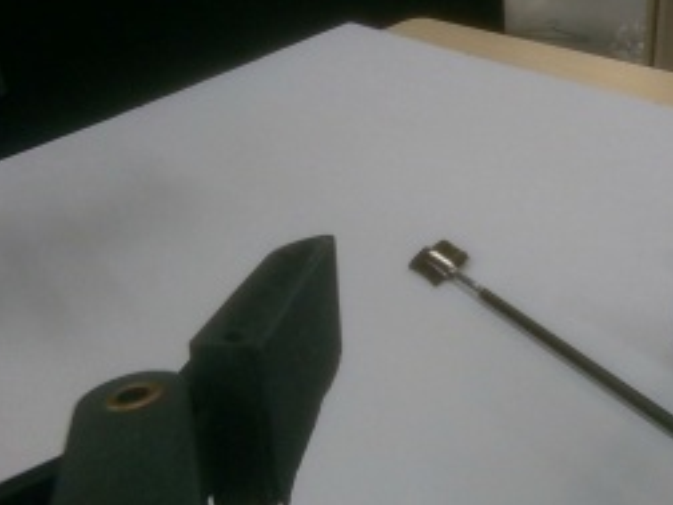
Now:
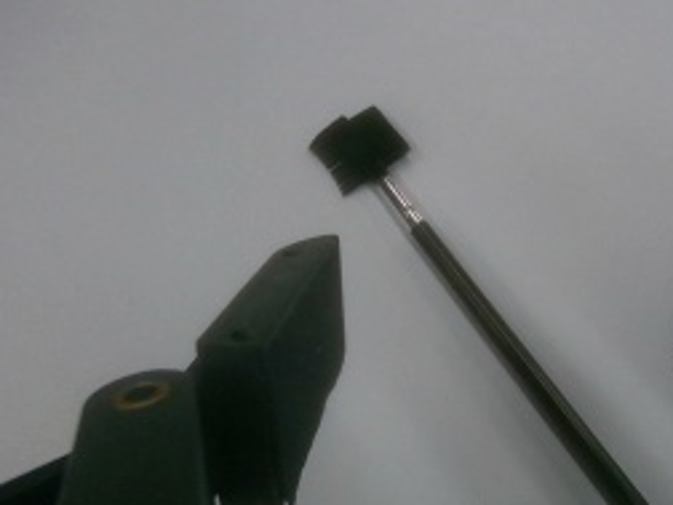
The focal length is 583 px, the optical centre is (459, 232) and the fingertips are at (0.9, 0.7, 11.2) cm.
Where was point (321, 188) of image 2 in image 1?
[419, 286]
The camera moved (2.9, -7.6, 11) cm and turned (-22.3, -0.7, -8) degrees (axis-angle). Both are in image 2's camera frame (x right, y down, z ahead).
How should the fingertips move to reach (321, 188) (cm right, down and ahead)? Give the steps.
In image 1: (419, 286)
Lens distortion: small
Corrected for the turn = (419, 286) rotated by (22.3, 0.7, 8) degrees = (434, 48)
Disparity in y = 48 - 188 = -140 px
Pixels from centre = 48 - 232 = -184 px
Depth = (focal length * move down - pixels from centre * move ahead) / disparity = (583 * (-7.6) - (-184) * 11) / (-140) = (-4430.8 - (-2024)) / (-140) = -2406.8 / (-140) = 17.2 cm
Right of the camera = (x - centre x) * depth / focal length = (321 - 459) * 17.2 / 583 = -4.1 cm
Down from the camera = (y - centre y) * depth / focal length = (188 - 232) * 17.2 / 583 = -1.3 cm
From the fingertips = (right, down, depth) - fingertips = (-4.1, -1.3, 17.2) - (0.9, 0.7, 11.2) = (-5.0, -2.0, 6.0) cm
Between the fingers? no
